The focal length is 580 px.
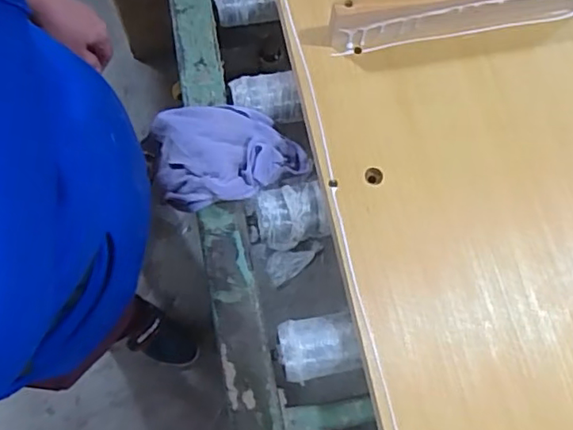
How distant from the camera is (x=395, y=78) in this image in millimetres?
652

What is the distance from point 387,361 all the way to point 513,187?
0.747 feet

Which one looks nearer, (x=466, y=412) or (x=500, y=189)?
(x=466, y=412)

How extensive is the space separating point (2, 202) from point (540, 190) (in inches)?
20.69

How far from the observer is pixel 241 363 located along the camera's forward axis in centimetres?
58.7

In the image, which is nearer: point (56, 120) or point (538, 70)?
point (56, 120)

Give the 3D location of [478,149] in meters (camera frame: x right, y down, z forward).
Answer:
(0.208, -0.071, 0.629)

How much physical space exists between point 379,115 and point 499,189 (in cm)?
15.0

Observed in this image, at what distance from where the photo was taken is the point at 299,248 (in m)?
1.36

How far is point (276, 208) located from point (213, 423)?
76.9cm

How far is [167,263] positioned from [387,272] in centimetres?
83.7

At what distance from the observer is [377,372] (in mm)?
564

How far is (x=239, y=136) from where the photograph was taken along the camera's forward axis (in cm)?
64.5

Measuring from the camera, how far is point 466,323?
0.58 meters

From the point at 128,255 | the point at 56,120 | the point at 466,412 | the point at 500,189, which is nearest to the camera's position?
the point at 56,120

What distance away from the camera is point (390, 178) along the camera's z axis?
2.032 feet

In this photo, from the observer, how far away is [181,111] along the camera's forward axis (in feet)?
2.17

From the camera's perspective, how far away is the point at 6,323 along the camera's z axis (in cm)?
29.1

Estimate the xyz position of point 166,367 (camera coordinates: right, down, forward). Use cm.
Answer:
(-26.5, 33.5, 126.8)

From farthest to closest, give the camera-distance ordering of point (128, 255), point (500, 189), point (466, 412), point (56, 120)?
1. point (500, 189)
2. point (466, 412)
3. point (128, 255)
4. point (56, 120)

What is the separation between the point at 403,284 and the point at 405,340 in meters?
0.06

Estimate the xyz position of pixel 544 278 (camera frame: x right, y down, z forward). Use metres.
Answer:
(0.261, 0.064, 0.587)

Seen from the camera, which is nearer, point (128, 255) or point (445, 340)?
point (128, 255)
